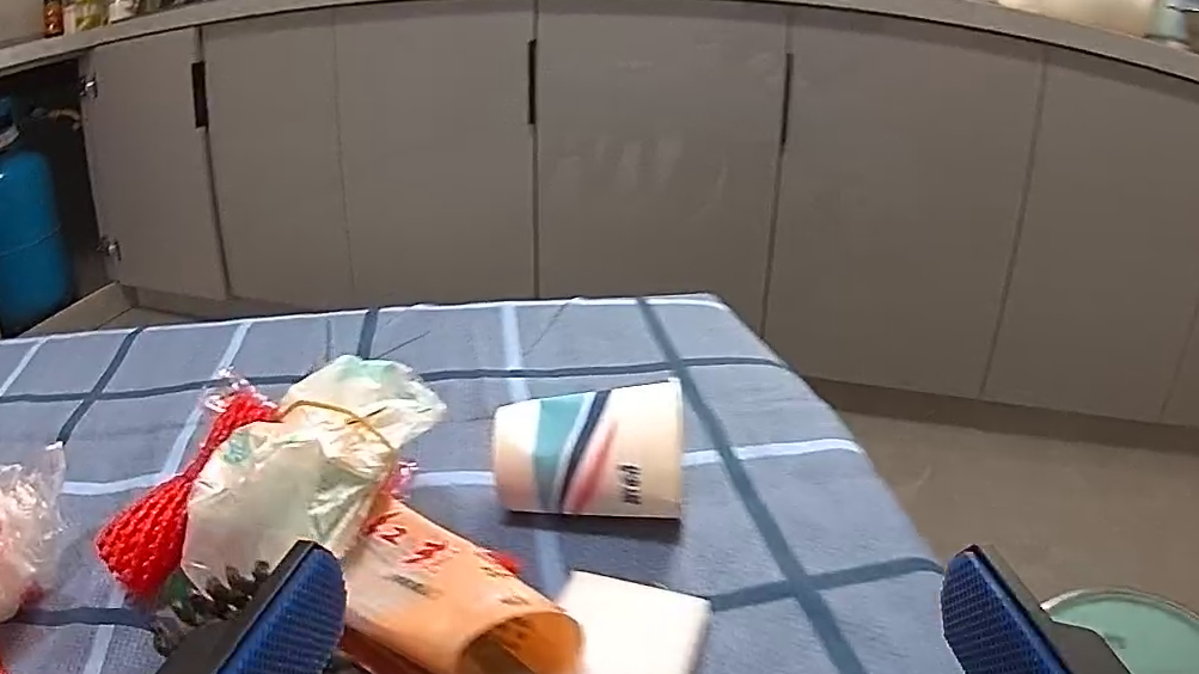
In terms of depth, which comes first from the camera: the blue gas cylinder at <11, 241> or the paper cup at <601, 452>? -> paper cup
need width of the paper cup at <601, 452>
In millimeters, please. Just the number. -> 57
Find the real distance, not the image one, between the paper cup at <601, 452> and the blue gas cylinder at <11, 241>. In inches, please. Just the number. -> 75
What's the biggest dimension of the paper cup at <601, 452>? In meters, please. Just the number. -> 0.09
